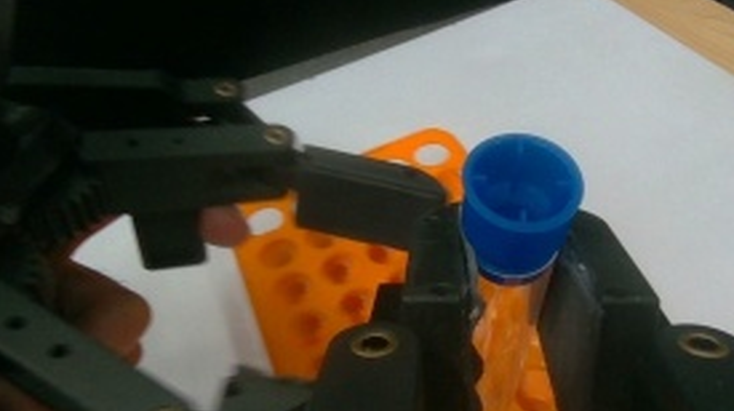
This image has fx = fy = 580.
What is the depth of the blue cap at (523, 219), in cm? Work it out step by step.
Physical size ≈ 2.0 cm
Endpoints: (523, 134), (523, 278)
Size in pixels = 278 − 134 = 144 px
Distance from the camera = focal length × physical size ÷ size in pixels = 580 × 2.0 ÷ 144 = 8.1 cm
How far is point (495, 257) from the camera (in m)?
0.078
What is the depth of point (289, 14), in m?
0.958
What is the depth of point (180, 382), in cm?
27.9
